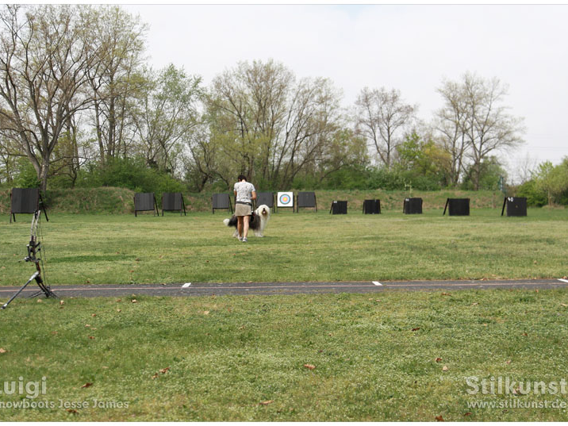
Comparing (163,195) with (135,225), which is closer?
(135,225)

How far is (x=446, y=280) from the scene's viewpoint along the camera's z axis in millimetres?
7389

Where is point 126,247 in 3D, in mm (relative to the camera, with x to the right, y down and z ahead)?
(-3644, 789, 11878)

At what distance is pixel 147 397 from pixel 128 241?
10.7 m

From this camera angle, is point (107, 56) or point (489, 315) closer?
point (489, 315)

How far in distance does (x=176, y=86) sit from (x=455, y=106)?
31.7 meters

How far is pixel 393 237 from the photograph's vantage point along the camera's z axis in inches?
552

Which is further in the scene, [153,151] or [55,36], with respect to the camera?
[153,151]

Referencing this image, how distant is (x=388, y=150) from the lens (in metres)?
63.4

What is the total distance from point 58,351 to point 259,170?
49989mm

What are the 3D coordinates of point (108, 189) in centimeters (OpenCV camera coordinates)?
(-1176, -159, 3435)

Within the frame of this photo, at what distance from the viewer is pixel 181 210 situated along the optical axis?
3401 centimetres

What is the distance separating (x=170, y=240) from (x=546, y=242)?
925 cm

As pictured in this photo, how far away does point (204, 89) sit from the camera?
162ft

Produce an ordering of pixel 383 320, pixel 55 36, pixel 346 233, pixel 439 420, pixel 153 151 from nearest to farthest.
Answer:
1. pixel 439 420
2. pixel 383 320
3. pixel 346 233
4. pixel 55 36
5. pixel 153 151

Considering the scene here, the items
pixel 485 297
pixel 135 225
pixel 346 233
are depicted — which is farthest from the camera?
pixel 135 225

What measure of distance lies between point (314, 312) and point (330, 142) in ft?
164

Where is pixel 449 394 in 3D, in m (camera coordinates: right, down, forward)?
(1.01, 1.11, 3.14)

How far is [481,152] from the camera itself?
59208 mm

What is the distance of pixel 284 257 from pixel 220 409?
709 centimetres

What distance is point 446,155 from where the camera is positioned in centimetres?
6093

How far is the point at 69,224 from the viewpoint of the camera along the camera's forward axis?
838 inches

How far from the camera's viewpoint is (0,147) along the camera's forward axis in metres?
38.0
